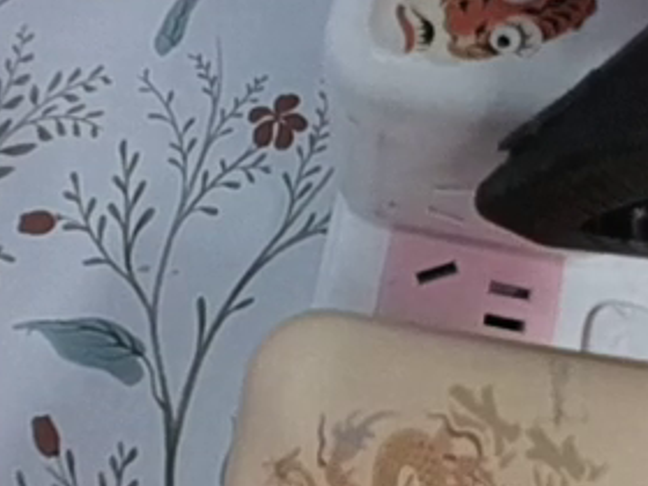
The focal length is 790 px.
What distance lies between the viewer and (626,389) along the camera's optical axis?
0.081 m

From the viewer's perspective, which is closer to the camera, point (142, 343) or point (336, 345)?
point (336, 345)

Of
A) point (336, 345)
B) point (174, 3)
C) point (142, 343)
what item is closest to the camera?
point (336, 345)

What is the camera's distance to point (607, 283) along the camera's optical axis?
145mm

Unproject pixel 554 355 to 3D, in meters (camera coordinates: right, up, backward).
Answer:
(0.025, -0.012, -0.084)

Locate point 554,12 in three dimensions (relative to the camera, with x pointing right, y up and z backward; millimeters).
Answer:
(29, 29, -94)

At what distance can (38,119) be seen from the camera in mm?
187

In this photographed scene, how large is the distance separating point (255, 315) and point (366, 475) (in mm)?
97

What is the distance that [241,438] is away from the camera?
0.274 ft

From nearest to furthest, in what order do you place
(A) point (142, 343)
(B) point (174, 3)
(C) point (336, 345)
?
(C) point (336, 345)
(A) point (142, 343)
(B) point (174, 3)

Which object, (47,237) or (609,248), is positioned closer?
(609,248)

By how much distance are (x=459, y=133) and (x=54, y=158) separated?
0.120 metres

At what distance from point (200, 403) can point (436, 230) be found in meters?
0.067

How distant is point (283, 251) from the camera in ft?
0.586

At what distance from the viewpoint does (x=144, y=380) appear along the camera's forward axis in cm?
17.1

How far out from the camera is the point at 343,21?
0.316 ft

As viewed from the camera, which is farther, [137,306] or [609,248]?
[137,306]

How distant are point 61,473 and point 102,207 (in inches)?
2.42

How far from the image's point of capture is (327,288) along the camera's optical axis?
14.7cm

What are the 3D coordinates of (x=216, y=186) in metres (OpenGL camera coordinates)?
(-0.025, 0.013, -0.183)

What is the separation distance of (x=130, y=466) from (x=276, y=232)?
0.062 m

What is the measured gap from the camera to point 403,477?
0.080 meters

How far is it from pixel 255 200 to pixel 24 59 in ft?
0.240
